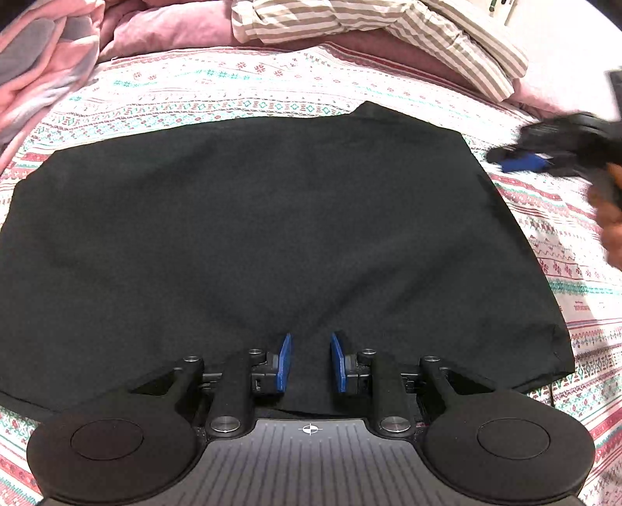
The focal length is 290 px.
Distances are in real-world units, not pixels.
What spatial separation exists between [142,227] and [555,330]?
0.32 m

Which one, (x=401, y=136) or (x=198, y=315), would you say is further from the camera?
(x=401, y=136)

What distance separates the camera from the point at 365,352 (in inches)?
4.23

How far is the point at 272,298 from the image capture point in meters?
0.16

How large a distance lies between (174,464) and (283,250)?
0.463 ft

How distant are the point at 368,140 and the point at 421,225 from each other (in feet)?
0.34

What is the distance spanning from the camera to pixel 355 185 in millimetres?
215

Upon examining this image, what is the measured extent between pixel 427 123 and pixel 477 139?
0.10 m

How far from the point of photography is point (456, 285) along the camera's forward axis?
7.14 inches

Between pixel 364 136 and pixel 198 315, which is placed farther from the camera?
pixel 364 136

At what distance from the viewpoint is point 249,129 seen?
0.755 ft

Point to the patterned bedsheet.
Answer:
(564, 273)

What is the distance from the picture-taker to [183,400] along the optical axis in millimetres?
70

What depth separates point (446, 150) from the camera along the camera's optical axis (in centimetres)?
27.1

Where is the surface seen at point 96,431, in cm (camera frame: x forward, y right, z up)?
(4.6, -5.1, -3.8)

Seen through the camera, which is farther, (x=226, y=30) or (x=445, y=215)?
(x=226, y=30)

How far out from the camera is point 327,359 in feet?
0.46

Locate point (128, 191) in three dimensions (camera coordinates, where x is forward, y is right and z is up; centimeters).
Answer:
(17.3, -13.1, 5.6)
